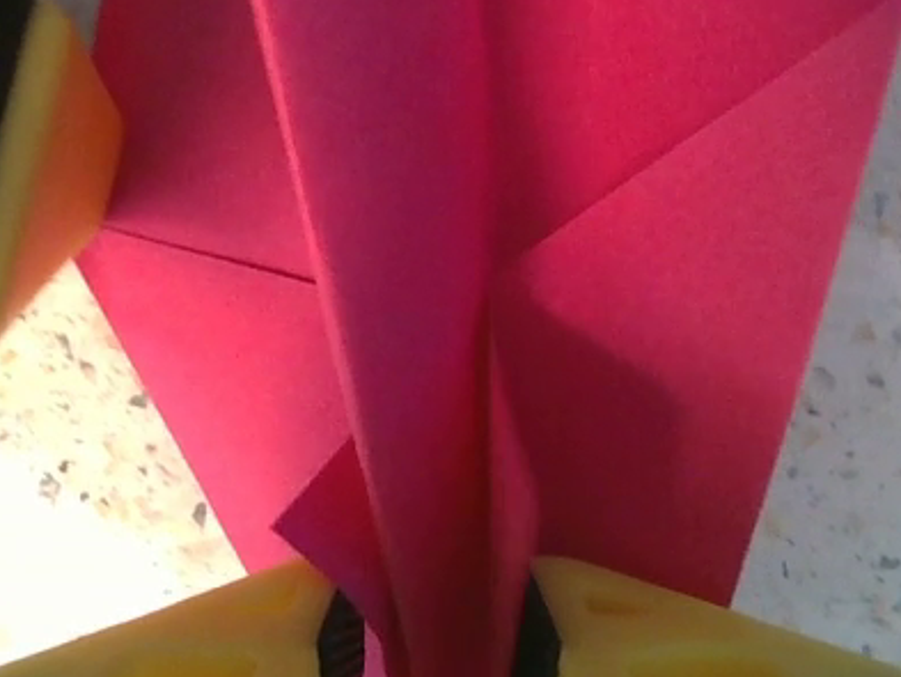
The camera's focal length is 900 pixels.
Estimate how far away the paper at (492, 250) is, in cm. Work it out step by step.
True size ≈ 8.9 cm
Opposite edges: (108, 227), (831, 272)
Apparent size = √((831 - 108)² + (272 - 227)²) = 724 px
Distance = focal length · true size / apparent size = 900 · 8.9 / 724 = 11.1 cm
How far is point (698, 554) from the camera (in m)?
0.107
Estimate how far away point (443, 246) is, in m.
0.092
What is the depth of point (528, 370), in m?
0.107
